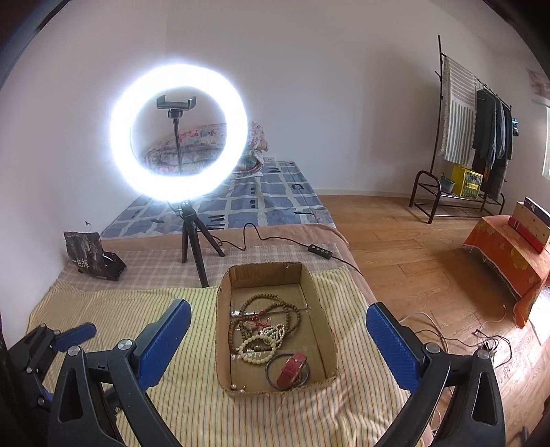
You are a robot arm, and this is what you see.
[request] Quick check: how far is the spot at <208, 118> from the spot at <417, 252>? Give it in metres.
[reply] The spot at <417, 252> lies at a distance from the spot at <208, 118> of about 1.74 meters.
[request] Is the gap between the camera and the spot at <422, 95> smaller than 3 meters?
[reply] yes
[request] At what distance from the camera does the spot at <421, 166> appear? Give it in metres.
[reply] The spot at <421, 166> appears at a camera distance of 1.67 meters.
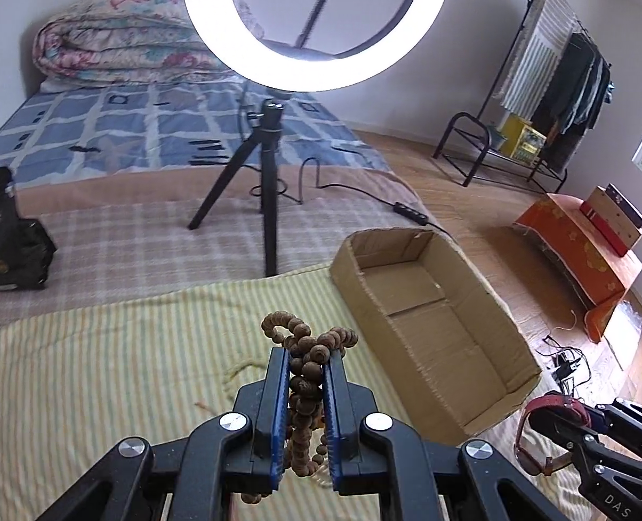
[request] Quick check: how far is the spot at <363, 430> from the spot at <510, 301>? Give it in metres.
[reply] The spot at <510, 301> lies at a distance from the spot at <363, 430> of about 1.26 meters.
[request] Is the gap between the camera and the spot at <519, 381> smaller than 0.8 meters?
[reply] yes
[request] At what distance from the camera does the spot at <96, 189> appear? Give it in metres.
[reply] The spot at <96, 189> appears at a camera distance of 0.40 meters.
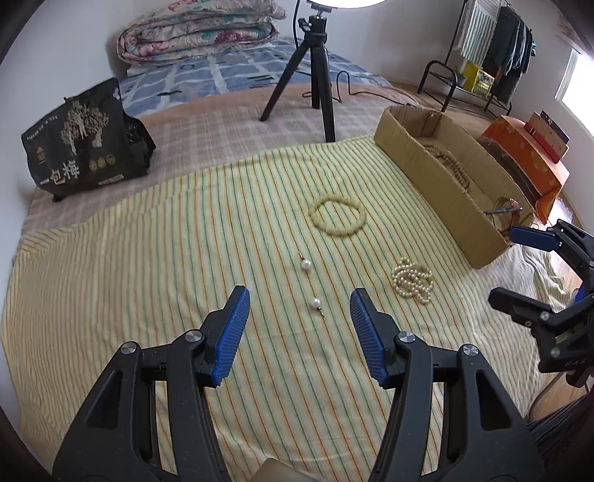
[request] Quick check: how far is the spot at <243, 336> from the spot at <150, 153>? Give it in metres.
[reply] The spot at <150, 153> lies at a distance from the spot at <243, 336> of about 0.29 meters.
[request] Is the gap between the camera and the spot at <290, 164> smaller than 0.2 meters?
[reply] no
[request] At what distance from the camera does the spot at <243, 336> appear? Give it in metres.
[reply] The spot at <243, 336> appears at a camera distance of 0.17 meters.
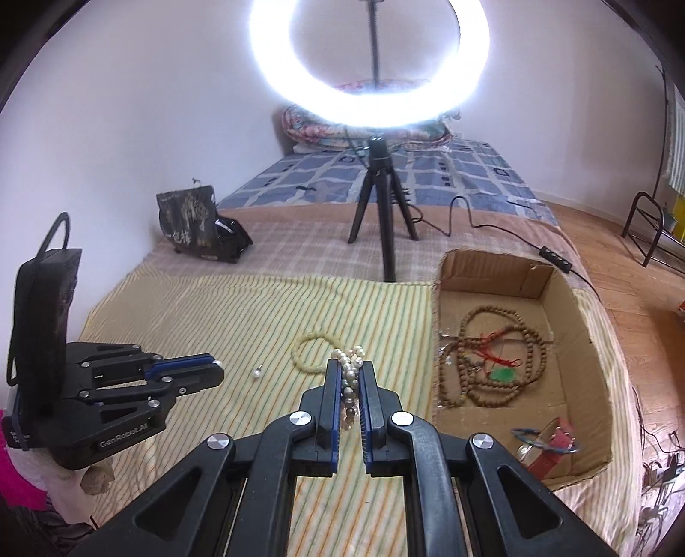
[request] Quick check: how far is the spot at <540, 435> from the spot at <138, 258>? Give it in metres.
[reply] The spot at <138, 258> lies at a distance from the spot at <540, 435> of about 0.81 meters.
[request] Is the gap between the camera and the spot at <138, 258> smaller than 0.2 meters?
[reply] no
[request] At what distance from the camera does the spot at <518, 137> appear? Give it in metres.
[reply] The spot at <518, 137> appears at a camera distance of 1.08 meters.
